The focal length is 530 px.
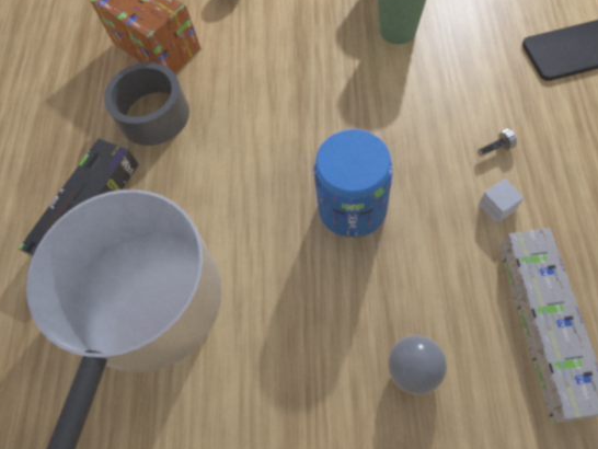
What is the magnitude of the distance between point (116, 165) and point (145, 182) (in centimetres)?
4.2

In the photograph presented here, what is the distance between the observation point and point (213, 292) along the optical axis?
549mm

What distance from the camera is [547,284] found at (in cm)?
52.4

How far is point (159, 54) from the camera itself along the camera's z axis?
0.690 metres

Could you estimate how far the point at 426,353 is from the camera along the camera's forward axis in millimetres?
488

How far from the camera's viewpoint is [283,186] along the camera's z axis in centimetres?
64.3

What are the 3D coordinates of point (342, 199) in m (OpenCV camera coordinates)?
(0.043, -0.025, 0.526)

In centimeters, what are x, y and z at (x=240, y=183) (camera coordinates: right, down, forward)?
(-7.1, -5.0, 65.0)

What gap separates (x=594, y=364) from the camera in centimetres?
48.8

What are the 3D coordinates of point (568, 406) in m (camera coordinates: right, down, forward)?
(0.247, 0.167, 0.474)

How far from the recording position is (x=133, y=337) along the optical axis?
574 millimetres

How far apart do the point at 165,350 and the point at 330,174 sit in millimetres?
235

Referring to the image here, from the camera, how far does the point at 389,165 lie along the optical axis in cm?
51.9

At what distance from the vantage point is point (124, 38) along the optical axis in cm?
72.0

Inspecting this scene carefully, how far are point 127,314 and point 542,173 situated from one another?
505 millimetres
